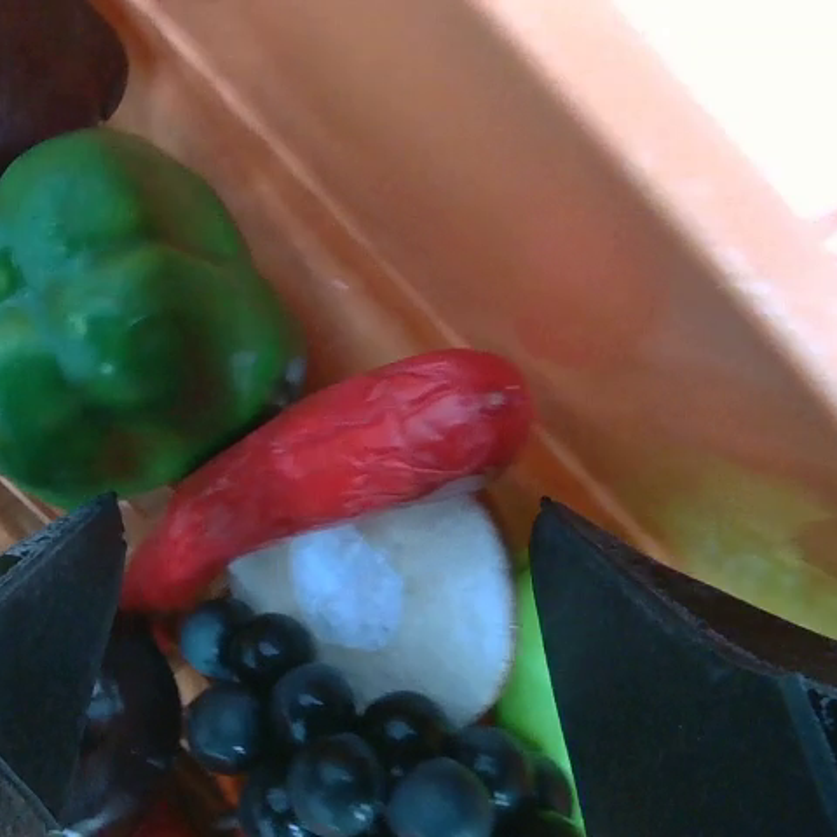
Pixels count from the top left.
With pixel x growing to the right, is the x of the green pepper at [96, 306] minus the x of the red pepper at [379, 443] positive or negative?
Negative

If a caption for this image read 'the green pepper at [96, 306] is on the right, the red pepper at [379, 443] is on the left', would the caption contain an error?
Yes

